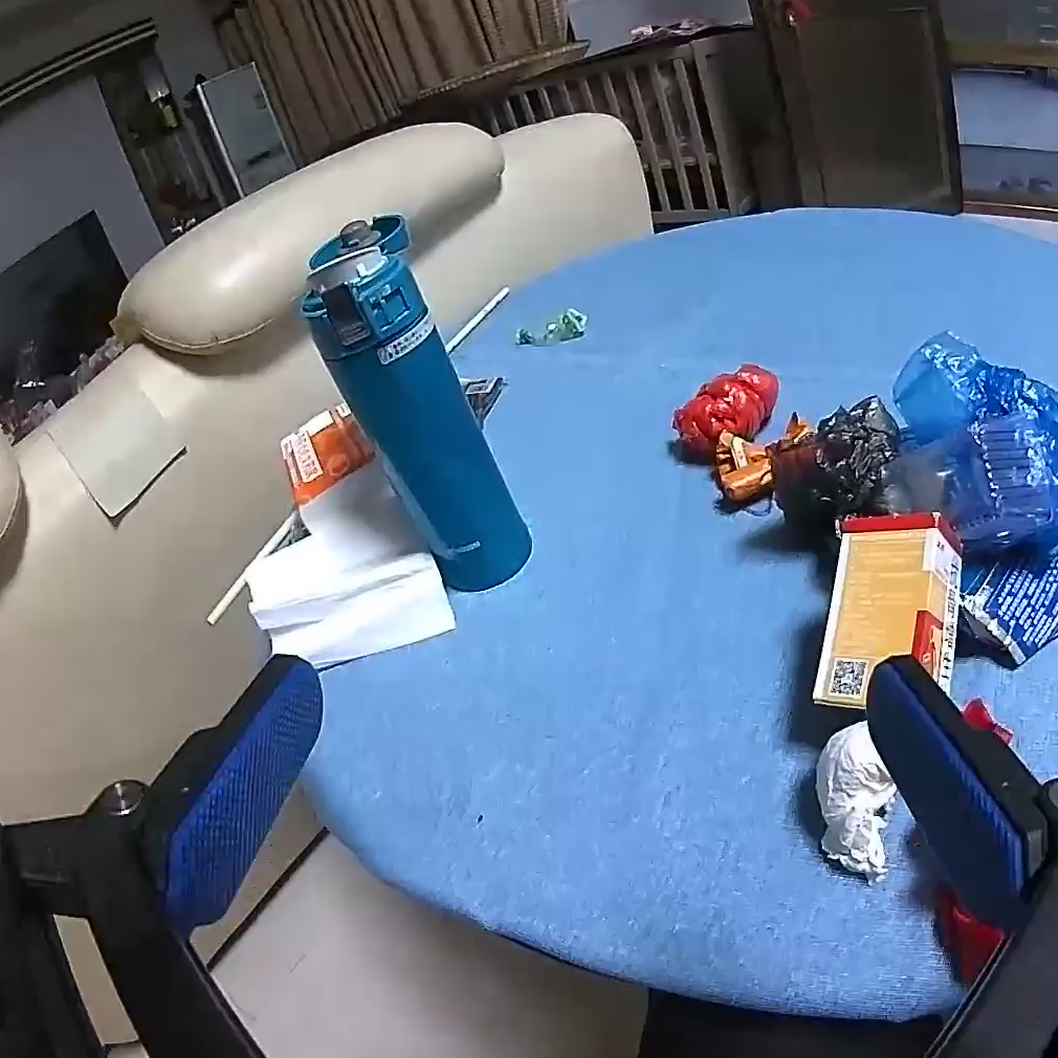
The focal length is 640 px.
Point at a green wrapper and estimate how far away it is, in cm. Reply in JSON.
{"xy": [553, 328], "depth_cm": 70.8}
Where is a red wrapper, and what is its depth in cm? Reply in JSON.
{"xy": [726, 408], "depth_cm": 43.9}
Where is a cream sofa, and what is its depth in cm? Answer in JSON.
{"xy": [66, 439], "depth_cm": 50.2}
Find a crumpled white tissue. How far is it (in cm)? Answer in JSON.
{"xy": [854, 793], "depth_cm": 22.2}
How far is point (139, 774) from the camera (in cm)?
55.2
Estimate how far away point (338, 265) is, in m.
0.318
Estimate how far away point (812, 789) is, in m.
0.260
